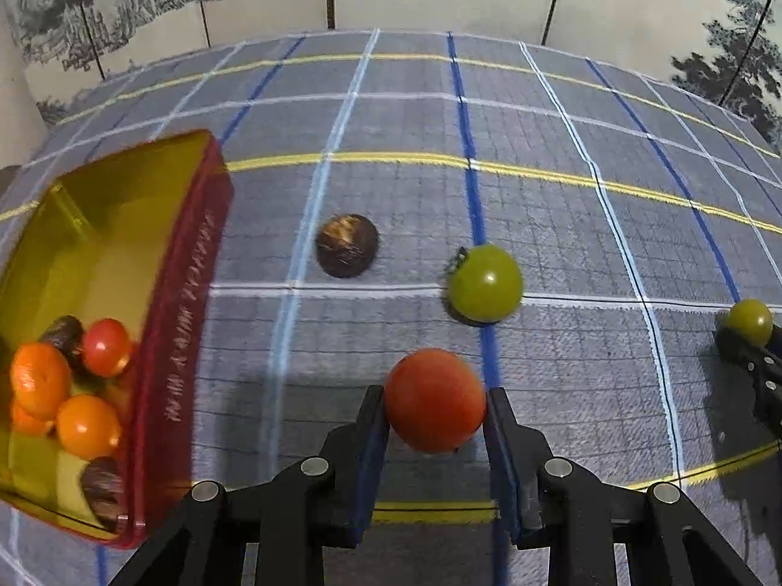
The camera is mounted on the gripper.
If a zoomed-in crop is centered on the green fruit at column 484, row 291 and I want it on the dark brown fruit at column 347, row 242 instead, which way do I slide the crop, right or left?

Left.

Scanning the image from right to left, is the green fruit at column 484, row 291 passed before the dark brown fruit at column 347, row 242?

Yes.

